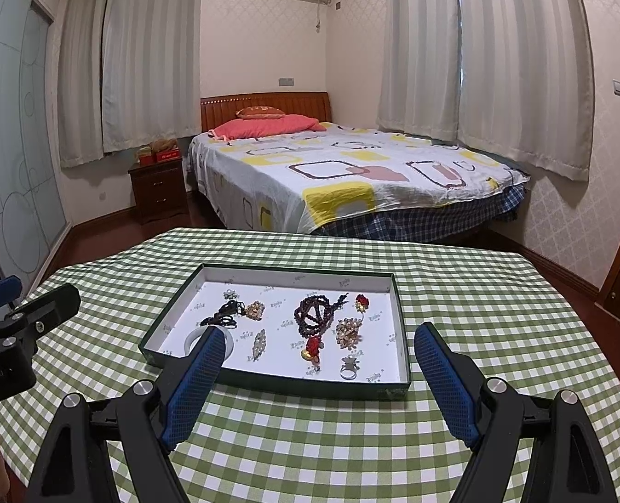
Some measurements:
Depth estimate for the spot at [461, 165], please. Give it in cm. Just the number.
119.4
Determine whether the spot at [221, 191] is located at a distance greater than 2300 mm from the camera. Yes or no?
no
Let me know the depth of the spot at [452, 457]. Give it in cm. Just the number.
19.7
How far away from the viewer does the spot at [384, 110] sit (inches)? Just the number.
81.4
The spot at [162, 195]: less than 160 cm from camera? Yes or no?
no
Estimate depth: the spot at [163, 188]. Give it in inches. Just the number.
80.2
